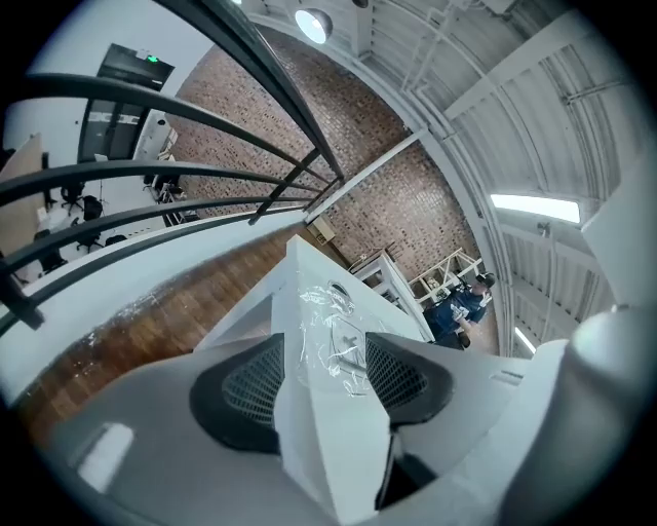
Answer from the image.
* **distance camera to the spot at 342,180 (m):** 2.39
* **distance camera to the spot at 413,270 (m):** 2.75
* **estimated depth of the brick wall @ 395,195 (m):** 2.36
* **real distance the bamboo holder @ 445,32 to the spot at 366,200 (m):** not in this picture
